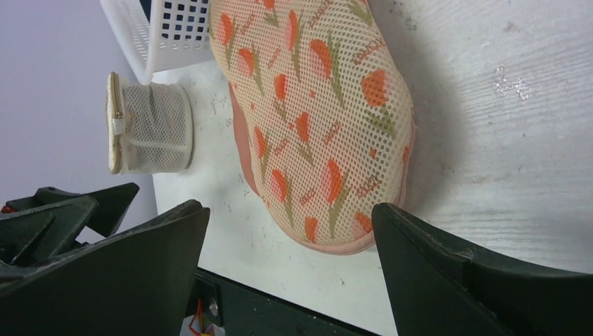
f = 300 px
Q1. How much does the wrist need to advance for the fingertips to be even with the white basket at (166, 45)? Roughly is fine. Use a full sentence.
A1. Only counting the approach direction, the white basket at (166, 45) is forward of the fingertip plane by 9 inches.

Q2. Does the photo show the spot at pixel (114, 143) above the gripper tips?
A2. Yes.

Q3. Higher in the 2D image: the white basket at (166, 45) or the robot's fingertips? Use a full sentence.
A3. The white basket at (166, 45) is higher in the 2D image.

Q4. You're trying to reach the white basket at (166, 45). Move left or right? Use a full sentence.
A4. Compared with the jaws, the white basket at (166, 45) is off to the left.

